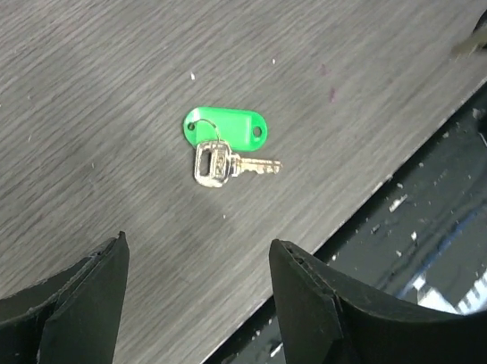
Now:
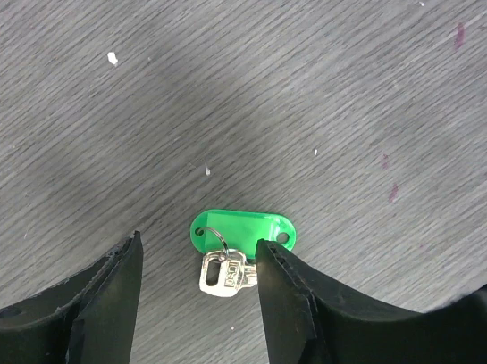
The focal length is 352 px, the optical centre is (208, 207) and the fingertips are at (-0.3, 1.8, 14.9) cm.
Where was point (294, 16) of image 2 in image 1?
out of view
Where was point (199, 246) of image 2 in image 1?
[192, 140]
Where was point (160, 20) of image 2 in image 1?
out of view
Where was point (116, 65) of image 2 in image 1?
out of view
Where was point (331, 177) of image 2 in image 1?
[287, 82]
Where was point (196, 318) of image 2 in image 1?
[193, 210]
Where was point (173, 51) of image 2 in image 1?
out of view
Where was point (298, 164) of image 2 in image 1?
[261, 71]
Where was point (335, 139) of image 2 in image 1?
[287, 51]
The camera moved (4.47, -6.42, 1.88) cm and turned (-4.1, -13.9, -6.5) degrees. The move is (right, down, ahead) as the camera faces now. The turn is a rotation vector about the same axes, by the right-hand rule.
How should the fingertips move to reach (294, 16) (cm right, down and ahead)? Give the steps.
Same point in image 1: out of view, so can't triangulate
Depth by eye ≈ 14.7 cm
Right of the camera = (x − centre x) × depth ÷ focal length = (294 − 208) × 14.7 ÷ 352 = 3.6 cm
Down from the camera = (y − centre y) × depth ÷ focal length = (16 − 207) × 14.7 ÷ 352 = -8.0 cm
From the fingertips = (right, down, depth) − fingertips = (3.6, -8.0, 14.7) − (-0.3, 1.8, 14.9) = (3.9, -9.8, -0.2) cm
Between the fingers? no
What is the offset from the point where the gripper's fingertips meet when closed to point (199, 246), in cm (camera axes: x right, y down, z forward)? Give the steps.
Same point in image 1: (192, 140)
Lens distortion: small
Corrected for the turn = (192, 140) rotated by (4.1, 13.9, 6.5) degrees = (288, 115)
Disparity in y = 115 − 246 = -131 px
Pixels from centre = 115 − 207 = -92 px
Depth = (focal length × move down − pixels from centre × move ahead) ÷ disparity = (352 × (-6.42) − (-92) × 1.88) ÷ (-131) = (-2259.84 − (-172.96)) ÷ (-131) = -2086.88 ÷ (-131) = 15.9 cm
Right of the camera = (x − centre x) × depth ÷ focal length = (199 − 208) × 15.9 ÷ 352 = -0.4 cm
Down from the camera = (y − centre y) × depth ÷ focal length = (246 − 207) × 15.9 ÷ 352 = 1.8 cm
From the fingertips = (right, down, depth) − fingertips = (-0.4, 1.8, 15.9) − (-0.3, 1.8, 14.9) = (-0.1, 0.0, 1.0) cm
Between the fingers? maybe
